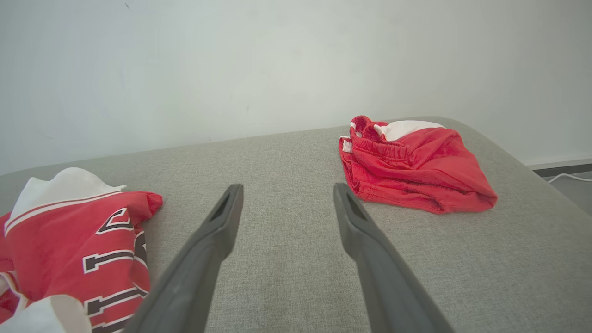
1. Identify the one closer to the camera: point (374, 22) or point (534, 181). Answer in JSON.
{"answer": "point (534, 181)"}
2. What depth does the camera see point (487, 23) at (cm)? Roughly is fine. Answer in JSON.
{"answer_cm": 45}
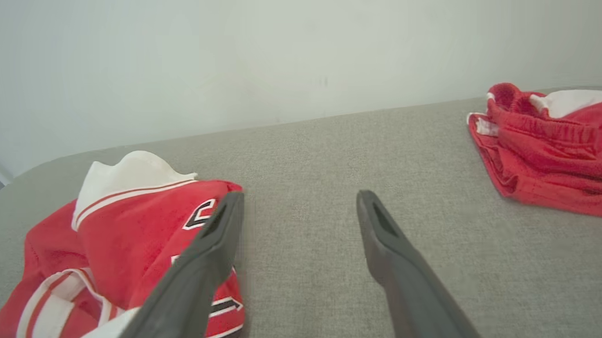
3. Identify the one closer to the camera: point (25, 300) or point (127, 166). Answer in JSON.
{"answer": "point (25, 300)"}
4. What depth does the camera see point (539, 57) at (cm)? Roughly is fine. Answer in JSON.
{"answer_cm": 45}
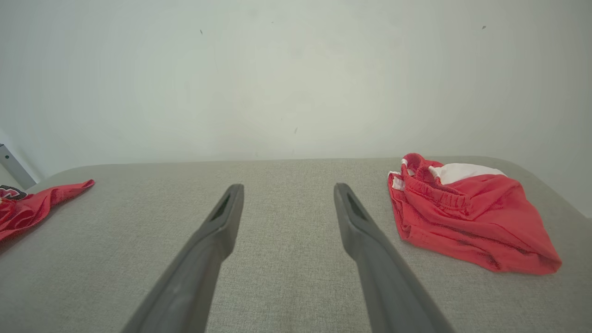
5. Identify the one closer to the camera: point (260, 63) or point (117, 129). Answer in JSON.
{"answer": "point (260, 63)"}
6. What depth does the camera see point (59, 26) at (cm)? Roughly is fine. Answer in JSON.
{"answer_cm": 52}
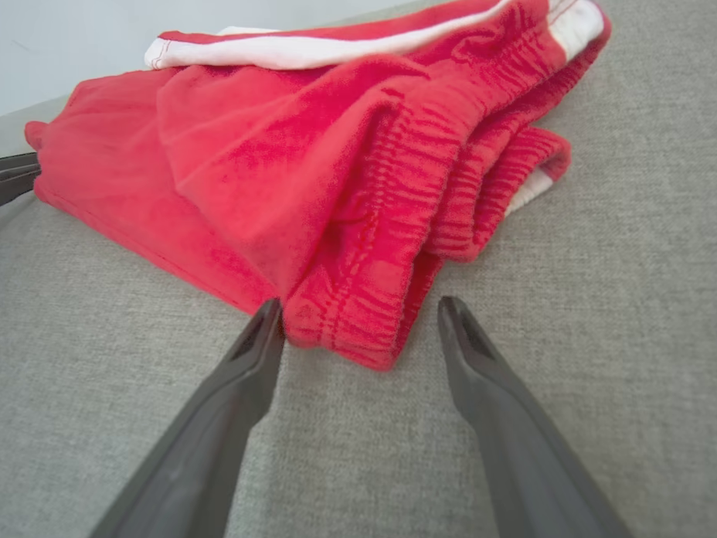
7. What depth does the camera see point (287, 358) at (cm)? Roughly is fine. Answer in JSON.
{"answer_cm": 11}
